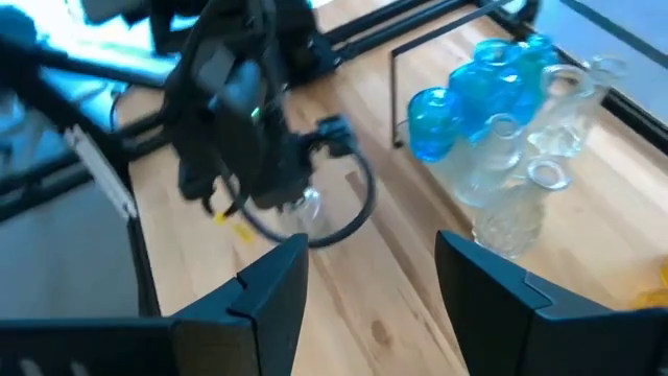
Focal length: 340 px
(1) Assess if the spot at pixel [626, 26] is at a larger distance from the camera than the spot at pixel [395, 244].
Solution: Yes
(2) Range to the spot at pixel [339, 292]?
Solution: About 44.2 cm
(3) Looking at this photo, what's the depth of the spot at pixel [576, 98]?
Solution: About 35.3 cm
